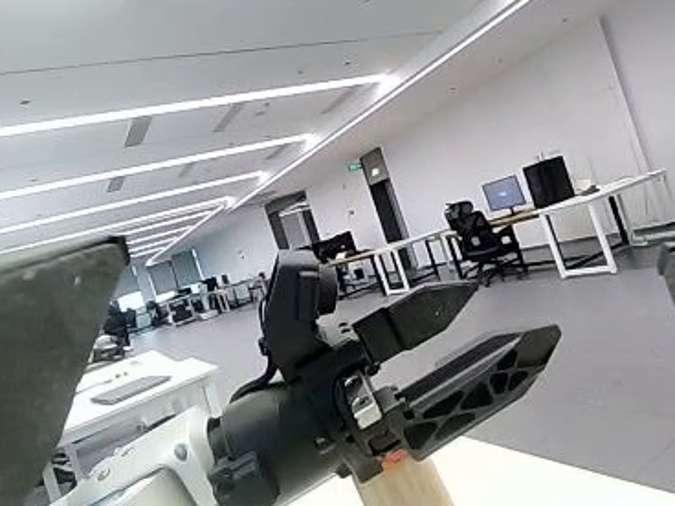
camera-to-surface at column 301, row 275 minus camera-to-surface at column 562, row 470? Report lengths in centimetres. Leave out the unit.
-37.7
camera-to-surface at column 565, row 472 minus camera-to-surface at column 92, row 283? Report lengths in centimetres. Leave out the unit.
51.7
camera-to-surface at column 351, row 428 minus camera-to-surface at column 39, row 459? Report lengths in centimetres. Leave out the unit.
15.7
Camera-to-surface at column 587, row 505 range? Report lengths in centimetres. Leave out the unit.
53.3
